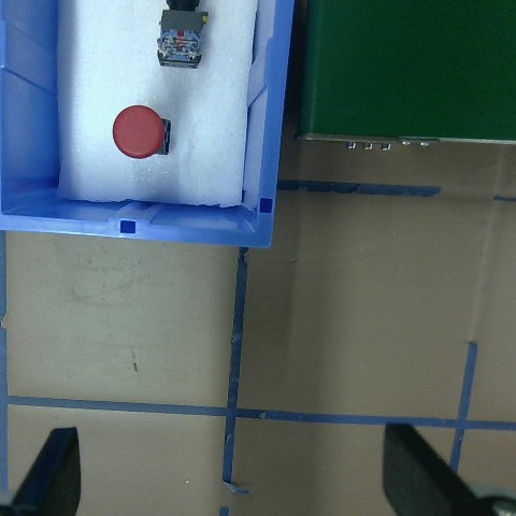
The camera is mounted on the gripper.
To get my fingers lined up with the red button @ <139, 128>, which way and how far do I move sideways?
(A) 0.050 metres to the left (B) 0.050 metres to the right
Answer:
(A) 0.050 metres to the left
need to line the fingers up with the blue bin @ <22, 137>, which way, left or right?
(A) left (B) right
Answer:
(A) left
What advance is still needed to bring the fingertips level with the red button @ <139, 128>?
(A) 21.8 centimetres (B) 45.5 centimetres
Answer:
(A) 21.8 centimetres
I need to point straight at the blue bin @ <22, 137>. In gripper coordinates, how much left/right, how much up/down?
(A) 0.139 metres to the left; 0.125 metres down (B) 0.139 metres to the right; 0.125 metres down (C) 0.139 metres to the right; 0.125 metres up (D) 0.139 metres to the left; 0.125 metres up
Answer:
(D) 0.139 metres to the left; 0.125 metres up
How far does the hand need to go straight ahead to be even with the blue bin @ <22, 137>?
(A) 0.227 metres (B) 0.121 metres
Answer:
(A) 0.227 metres
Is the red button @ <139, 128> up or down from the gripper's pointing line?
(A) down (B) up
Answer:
(B) up
